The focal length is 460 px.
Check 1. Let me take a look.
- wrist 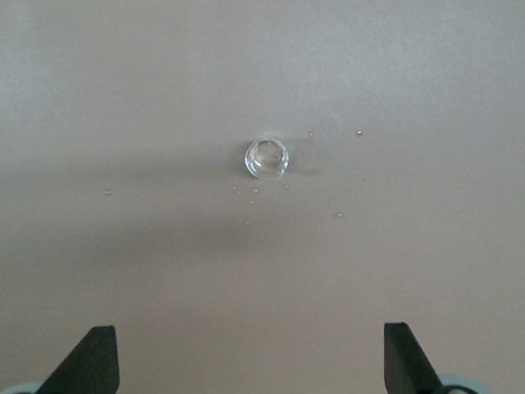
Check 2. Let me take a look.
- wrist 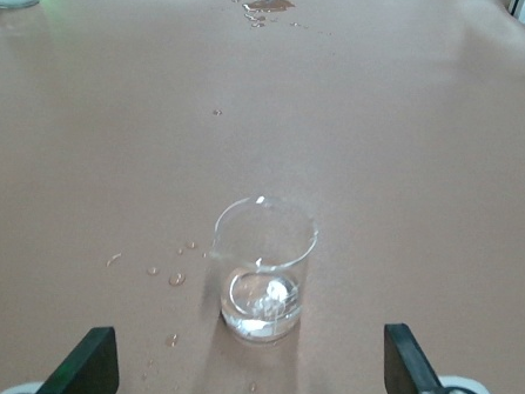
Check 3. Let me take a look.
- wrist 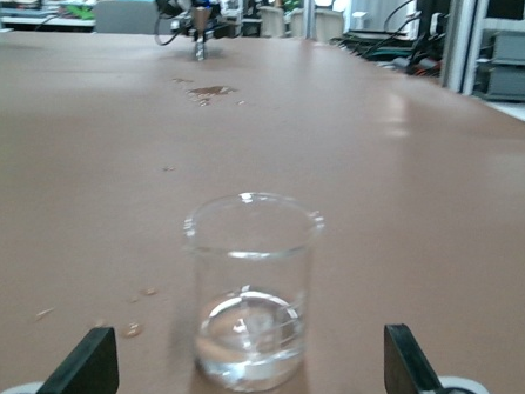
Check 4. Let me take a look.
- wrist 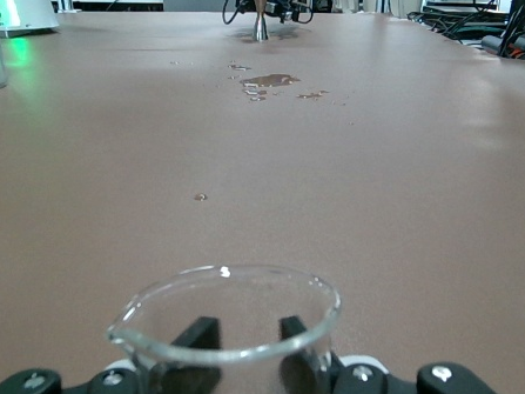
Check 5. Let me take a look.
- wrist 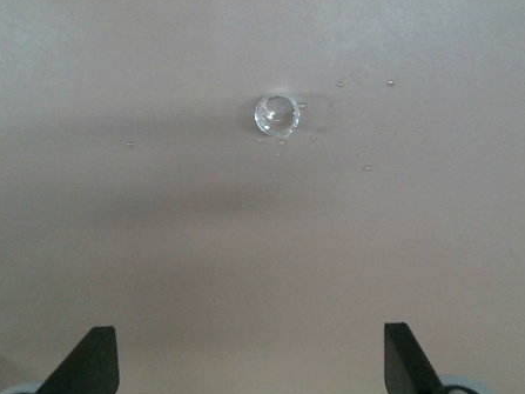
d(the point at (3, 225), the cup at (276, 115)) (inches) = 16.5
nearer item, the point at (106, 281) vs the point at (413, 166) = point at (413, 166)
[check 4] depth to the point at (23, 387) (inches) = 4.3
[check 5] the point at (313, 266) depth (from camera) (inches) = 25.0
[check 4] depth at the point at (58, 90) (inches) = 22.7
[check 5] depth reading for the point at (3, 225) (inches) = 25.9
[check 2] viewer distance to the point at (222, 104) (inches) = 17.5
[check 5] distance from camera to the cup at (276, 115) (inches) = 22.7
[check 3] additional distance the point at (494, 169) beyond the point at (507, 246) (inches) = 5.1
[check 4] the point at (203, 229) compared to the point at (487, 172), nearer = point at (203, 229)
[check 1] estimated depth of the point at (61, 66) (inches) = 23.3
